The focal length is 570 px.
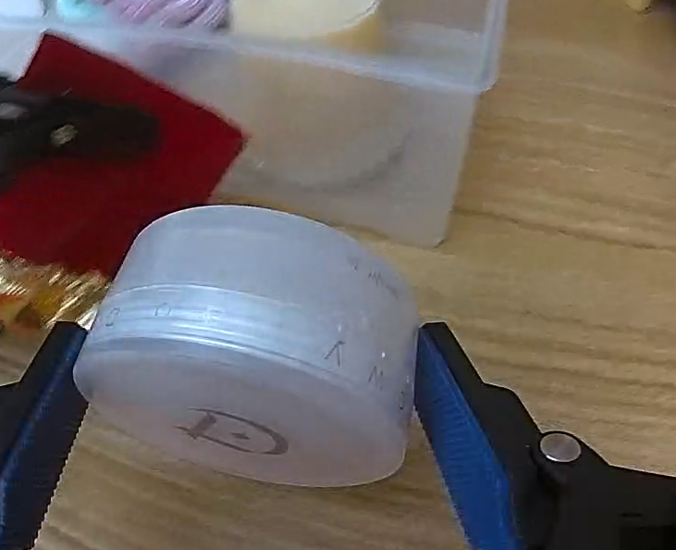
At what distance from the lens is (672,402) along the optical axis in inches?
6.33

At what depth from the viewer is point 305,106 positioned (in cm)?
16.6

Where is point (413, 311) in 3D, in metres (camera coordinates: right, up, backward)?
(0.015, -0.007, -0.114)

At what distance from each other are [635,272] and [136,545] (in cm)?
18.7

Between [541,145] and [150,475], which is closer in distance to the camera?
[150,475]

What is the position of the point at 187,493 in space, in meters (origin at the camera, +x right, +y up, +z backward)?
(-0.040, -0.063, -0.149)

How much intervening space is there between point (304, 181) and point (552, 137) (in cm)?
11.9

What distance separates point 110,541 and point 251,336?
0.326 ft

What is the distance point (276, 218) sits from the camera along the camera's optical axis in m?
0.096

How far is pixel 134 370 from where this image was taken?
90 mm

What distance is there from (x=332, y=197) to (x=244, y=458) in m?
0.107

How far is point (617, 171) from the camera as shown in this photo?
22.4 cm

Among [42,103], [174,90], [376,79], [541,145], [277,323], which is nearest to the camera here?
[277,323]

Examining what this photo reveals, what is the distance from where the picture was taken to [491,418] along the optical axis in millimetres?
88

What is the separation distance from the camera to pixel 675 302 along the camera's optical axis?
183 mm

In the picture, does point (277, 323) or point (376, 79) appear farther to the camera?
point (376, 79)

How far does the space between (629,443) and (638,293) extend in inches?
2.24

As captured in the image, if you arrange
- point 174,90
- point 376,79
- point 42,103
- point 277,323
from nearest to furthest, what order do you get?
point 277,323
point 42,103
point 376,79
point 174,90

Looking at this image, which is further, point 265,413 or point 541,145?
point 541,145

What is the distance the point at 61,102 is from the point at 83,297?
0.065 meters

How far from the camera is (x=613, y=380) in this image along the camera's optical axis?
0.167 meters

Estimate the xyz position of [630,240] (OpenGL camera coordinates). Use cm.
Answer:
(11.4, 1.0, -20.1)

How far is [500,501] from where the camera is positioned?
0.074m
